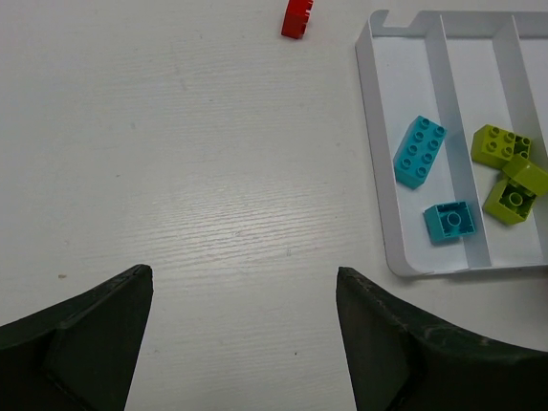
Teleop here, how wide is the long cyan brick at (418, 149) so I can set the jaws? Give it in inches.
1.3 inches

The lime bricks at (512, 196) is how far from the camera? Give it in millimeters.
354 millimeters

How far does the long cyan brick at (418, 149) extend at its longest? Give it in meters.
0.067 meters

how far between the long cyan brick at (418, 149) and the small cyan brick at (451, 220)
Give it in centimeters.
7.3 centimeters

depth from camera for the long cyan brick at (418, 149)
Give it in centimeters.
35.0 centimeters

